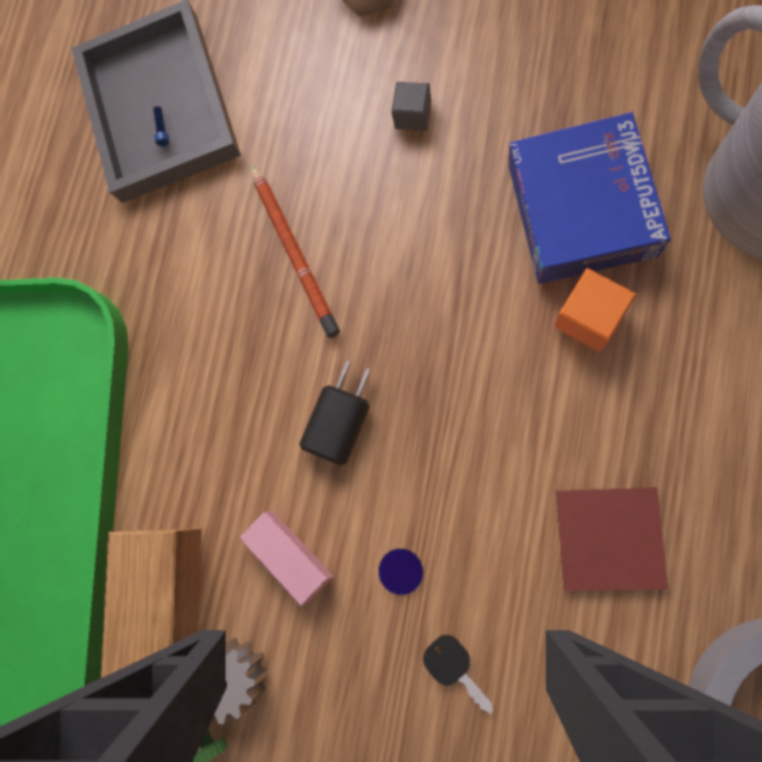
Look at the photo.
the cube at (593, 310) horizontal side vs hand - right
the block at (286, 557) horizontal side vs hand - left
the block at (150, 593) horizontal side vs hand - left
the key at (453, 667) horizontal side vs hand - right
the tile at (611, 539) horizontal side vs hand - right
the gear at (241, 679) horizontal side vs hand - left
